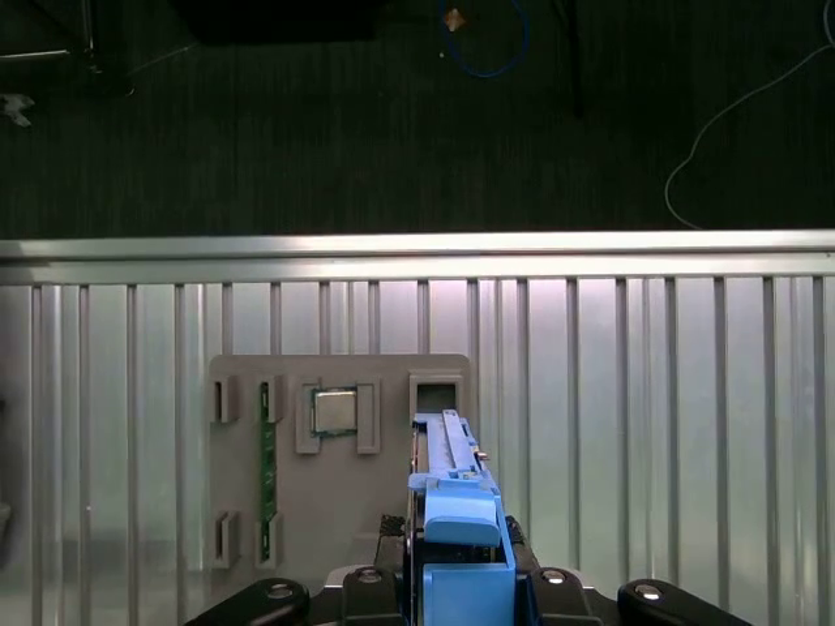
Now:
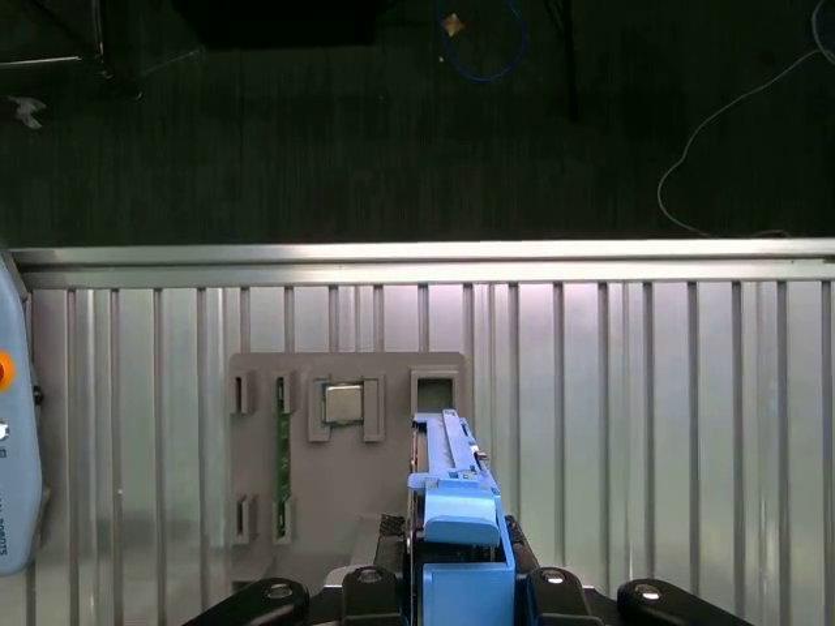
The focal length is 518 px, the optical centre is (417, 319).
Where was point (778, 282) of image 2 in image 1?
[813, 277]
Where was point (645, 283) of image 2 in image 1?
[667, 279]
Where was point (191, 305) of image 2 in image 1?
[168, 304]
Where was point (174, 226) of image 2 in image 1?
[166, 226]
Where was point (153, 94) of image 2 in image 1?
[145, 91]
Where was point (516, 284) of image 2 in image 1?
[525, 280]
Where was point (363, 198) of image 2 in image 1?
[361, 198]
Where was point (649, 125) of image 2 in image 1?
[655, 123]
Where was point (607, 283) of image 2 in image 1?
[626, 279]
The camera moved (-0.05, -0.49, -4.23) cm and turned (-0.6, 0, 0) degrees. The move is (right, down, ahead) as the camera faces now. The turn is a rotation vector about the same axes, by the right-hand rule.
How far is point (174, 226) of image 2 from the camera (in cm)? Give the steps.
In image 1: (166, 226)
Lens distortion: small
Without the rotation = (166, 226) rotated by (0.6, 0, 0) degrees = (166, 220)
Disparity in x = 166 - 174 = -8 px, too small to triangulate
Depth ≈ 129.5 cm
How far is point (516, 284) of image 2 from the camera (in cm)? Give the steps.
In image 1: (525, 280)
Lens distortion: small
Without the rotation = (525, 280) rotated by (0.6, 0, 0) degrees = (525, 275)
Disparity in x = 525 - 516 = 9 px, too small to triangulate
Depth ≈ 45.8 cm
